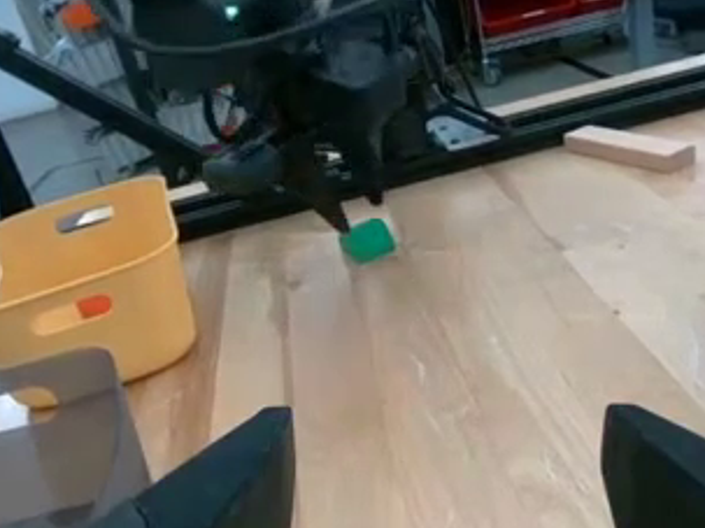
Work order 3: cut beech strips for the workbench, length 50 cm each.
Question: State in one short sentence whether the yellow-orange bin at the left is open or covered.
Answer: The bin is open at the top.

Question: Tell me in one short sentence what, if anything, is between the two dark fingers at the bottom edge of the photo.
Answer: Nothing is held between them; only the bare tabletop is visible there.

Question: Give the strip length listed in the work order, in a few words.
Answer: 50 cm each

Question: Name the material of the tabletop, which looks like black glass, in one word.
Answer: Wood

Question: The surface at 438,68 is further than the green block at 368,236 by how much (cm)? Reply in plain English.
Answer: The additional distance from the camera to the surface at 438,68, beyond the green block at 368,236, is 12.7 centimetres.

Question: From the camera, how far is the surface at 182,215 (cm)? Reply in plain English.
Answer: Relative to the camera, the surface at 182,215 sits at a depth of 69.0 centimetres.

